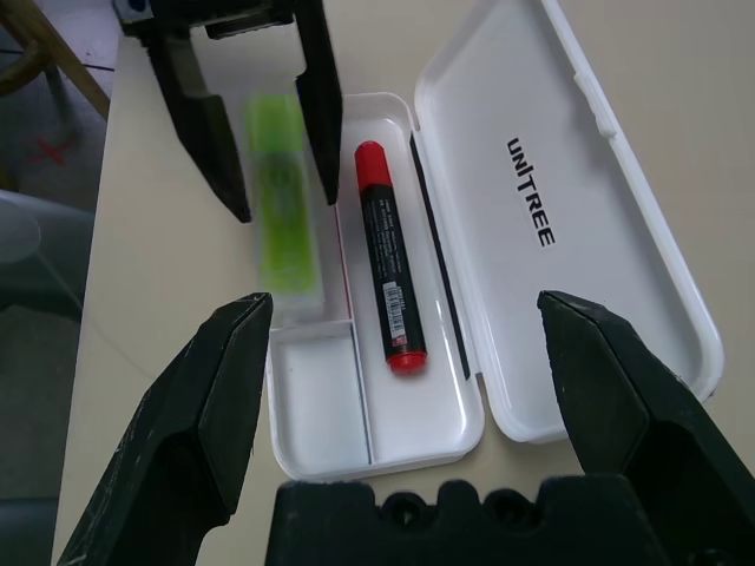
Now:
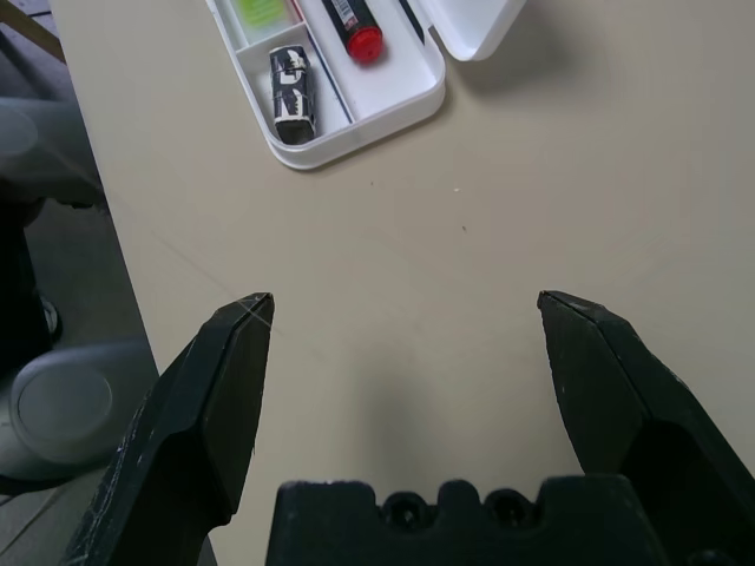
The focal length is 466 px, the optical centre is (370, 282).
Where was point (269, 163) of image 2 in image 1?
[265, 461]
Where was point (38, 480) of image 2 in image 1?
out of view
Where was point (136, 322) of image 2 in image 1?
[64, 392]
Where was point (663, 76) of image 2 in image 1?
hidden
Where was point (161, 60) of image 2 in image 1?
[189, 294]
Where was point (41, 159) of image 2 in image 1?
[30, 270]
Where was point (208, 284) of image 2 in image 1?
out of view
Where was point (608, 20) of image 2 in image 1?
hidden
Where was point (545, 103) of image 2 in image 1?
hidden
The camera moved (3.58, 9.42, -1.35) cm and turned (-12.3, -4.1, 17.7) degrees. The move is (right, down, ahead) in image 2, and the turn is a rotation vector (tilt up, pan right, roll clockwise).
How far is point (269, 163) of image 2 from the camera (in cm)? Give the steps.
Match in image 1: (265, 461)
Lens distortion: small
Corrected for the turn = (265, 461) rotated by (12.3, 4.1, -17.7) degrees = (345, 370)
Parallax in y = 370 - 163 = 207 px
Pixels from centre = 370 - 282 = 88 px
Depth = (focal length * move down - pixels from centre * move ahead) / parallax = (466 * 9.42 - 88 * (-1.35)) / 207 = (4389.72 - (-118.8)) / 207 = 4508.52 / 207 = 21.8 cm
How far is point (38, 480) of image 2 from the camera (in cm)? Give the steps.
Match in image 1: out of view, so can't triangulate
Depth: about 33.6 cm
